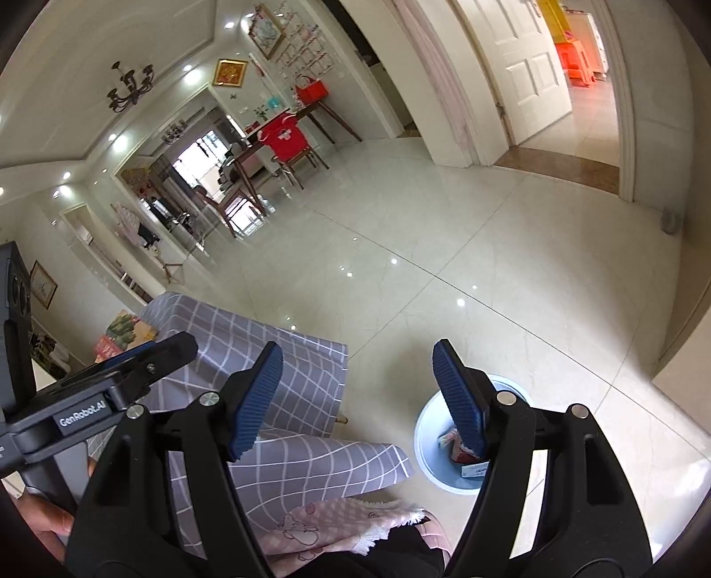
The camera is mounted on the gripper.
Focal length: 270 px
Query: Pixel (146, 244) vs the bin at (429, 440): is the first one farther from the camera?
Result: Yes
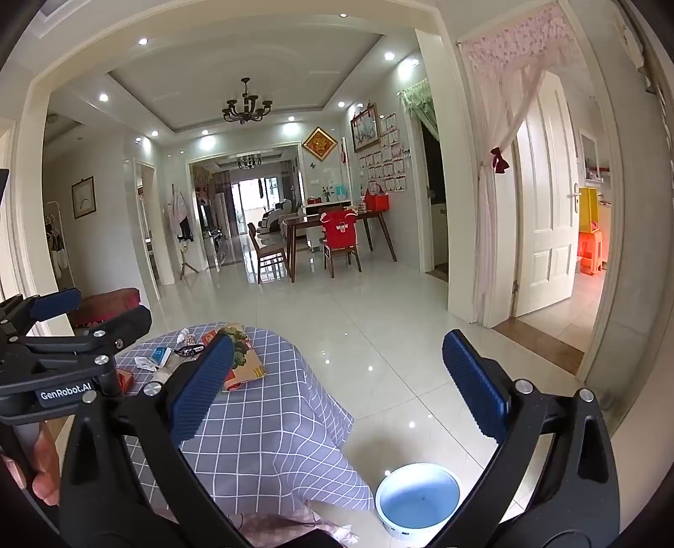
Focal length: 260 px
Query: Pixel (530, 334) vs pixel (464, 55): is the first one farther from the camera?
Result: Yes
